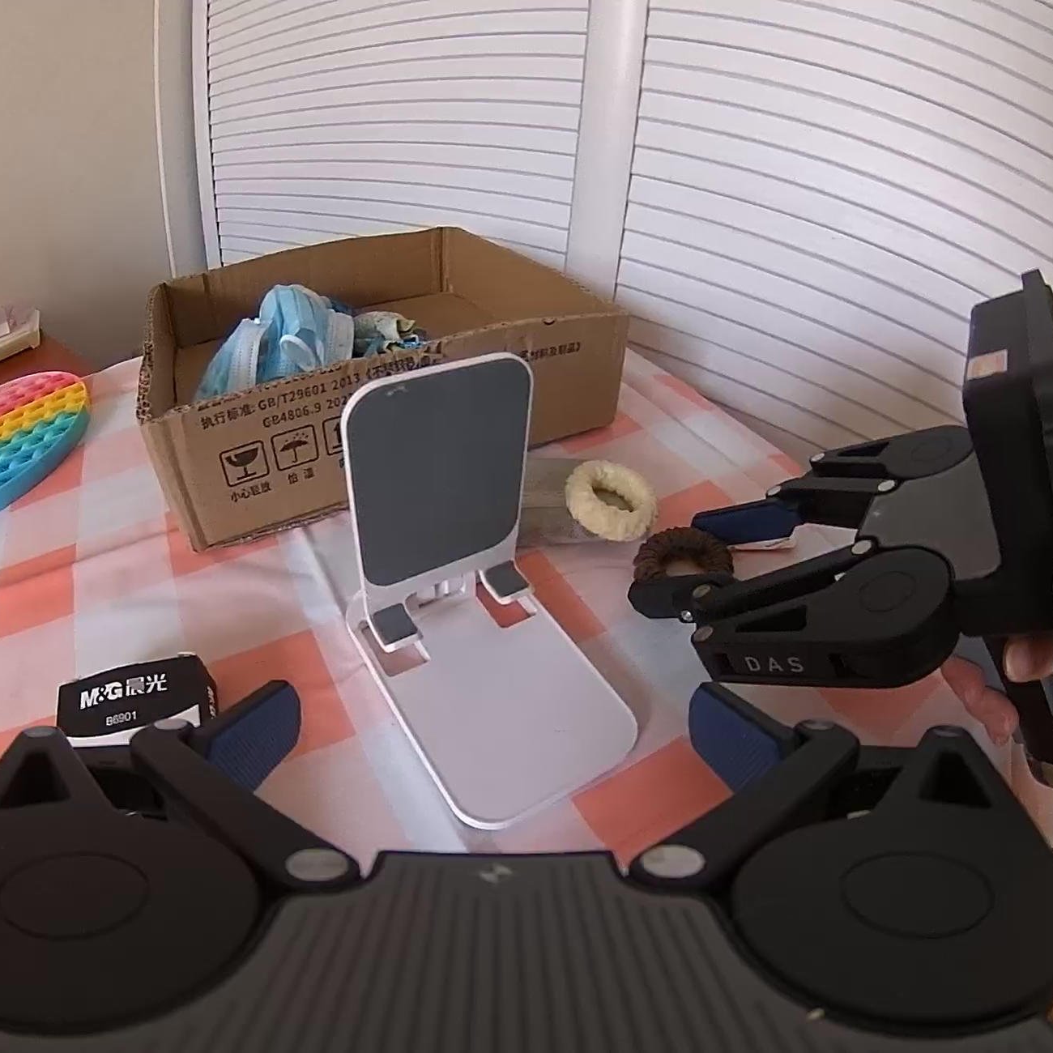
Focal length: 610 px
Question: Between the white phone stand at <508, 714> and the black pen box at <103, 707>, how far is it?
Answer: 15.0 centimetres

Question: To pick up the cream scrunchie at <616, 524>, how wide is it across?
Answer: 4.3 centimetres

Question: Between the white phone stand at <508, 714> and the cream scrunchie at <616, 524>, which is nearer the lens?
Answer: the white phone stand

